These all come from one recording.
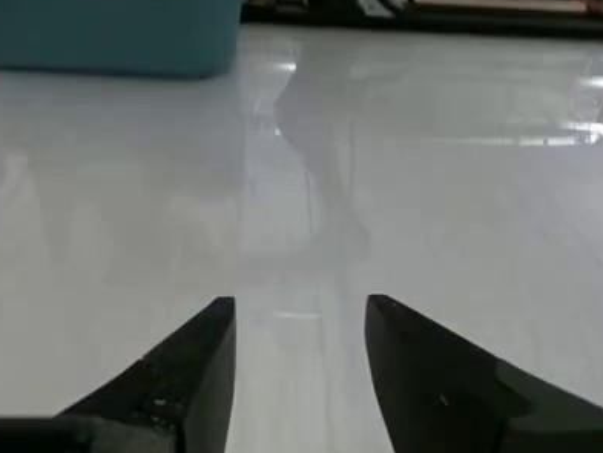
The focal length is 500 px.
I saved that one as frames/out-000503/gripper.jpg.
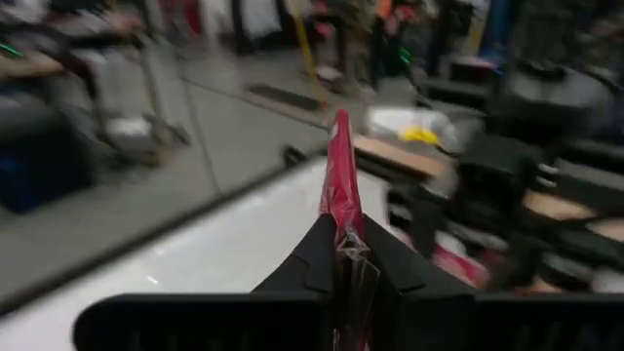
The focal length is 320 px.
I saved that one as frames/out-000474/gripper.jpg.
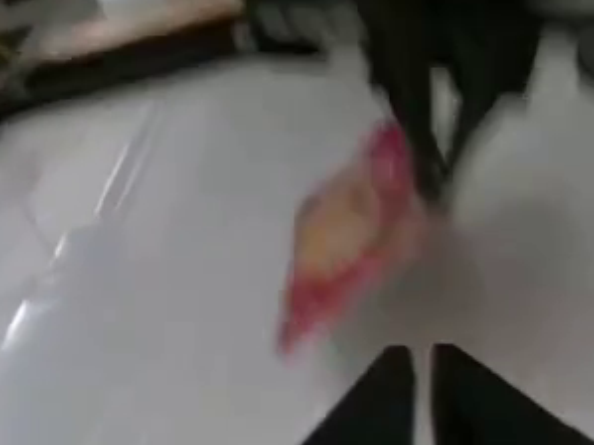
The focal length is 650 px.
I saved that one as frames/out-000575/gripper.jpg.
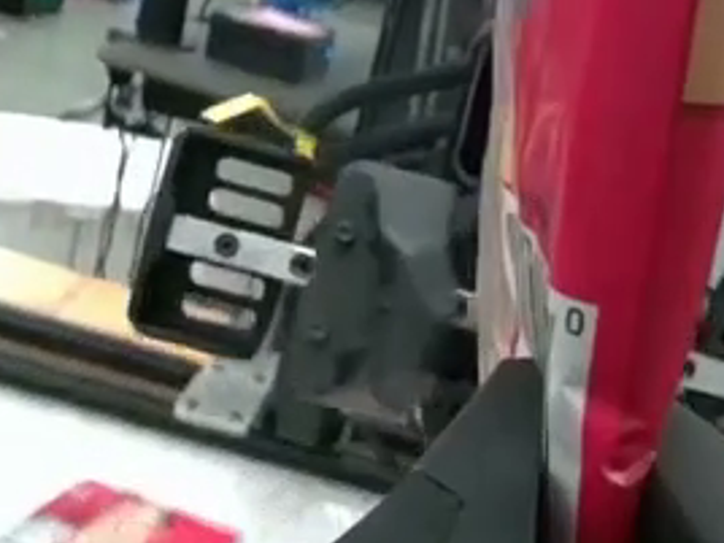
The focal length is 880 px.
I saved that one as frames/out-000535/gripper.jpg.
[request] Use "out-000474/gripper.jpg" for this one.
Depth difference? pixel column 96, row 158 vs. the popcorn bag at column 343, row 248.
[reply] 2.603 m
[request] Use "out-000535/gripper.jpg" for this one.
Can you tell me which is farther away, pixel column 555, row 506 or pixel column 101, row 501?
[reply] pixel column 101, row 501
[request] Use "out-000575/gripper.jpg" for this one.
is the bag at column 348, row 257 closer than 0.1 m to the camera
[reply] no
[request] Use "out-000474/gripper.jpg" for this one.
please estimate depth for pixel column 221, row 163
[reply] 2.698 m
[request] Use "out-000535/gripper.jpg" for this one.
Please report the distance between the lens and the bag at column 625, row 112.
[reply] 0.064 m
